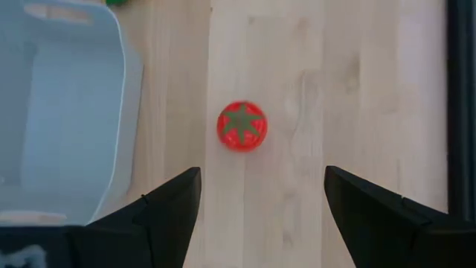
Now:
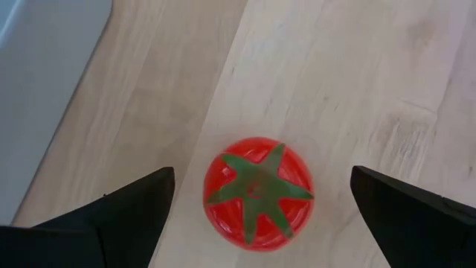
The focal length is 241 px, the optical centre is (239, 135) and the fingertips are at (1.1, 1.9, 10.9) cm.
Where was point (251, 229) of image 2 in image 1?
[242, 138]
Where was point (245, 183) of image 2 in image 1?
[235, 121]
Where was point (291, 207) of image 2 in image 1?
[256, 123]
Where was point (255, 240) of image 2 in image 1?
[245, 142]
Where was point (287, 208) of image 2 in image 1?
[255, 124]
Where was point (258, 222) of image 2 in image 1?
[244, 134]
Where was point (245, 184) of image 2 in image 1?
[235, 121]
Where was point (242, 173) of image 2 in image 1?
[233, 117]
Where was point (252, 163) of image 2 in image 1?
[237, 114]
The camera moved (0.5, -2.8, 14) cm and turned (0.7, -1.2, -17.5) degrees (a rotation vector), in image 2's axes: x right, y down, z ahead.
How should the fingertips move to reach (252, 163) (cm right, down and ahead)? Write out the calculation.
Same point in image 1: (237, 114)
Lens distortion: small
With the camera's turn undone = (237, 114) rotated by (-0.7, 1.2, 17.5) degrees = (248, 118)
Disparity in y = 118 - 163 = -45 px
Pixels from centre = 118 - 135 = -17 px
Depth = (focal length · move down - pixels from centre · move ahead) / disparity = (241 · (-2.8) - (-17) · 14) / (-45) = (-674.8 - (-238)) / (-45) = -436.8 / (-45) = 9.7 cm
Right of the camera = (x - centre x) · depth / focal length = (252 - 239) · 9.7 / 241 = 0.5 cm
Down from the camera = (y - centre y) · depth / focal length = (163 - 135) · 9.7 / 241 = 1.1 cm
From the fingertips = (right, down, depth) - fingertips = (0.5, 1.1, 9.7) - (1.1, 1.9, 10.9) = (-0.6, -0.8, -1.2) cm
Between the fingers? maybe
